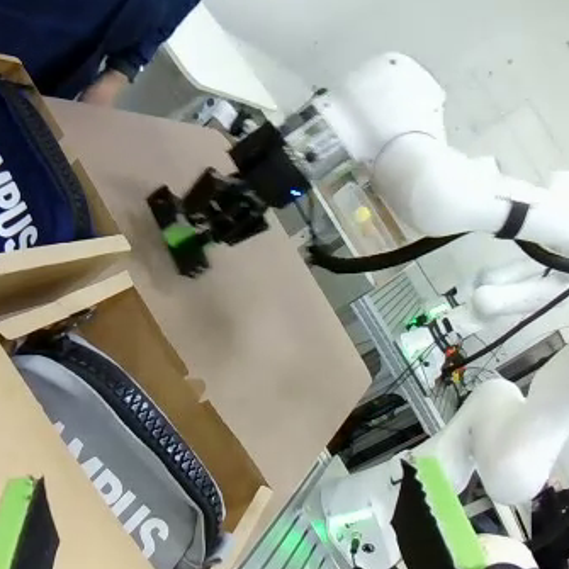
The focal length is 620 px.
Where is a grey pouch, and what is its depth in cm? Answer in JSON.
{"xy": [158, 490], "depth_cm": 39.7}
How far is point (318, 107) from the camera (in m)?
0.64
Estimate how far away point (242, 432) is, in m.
0.72
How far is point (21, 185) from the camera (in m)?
0.52
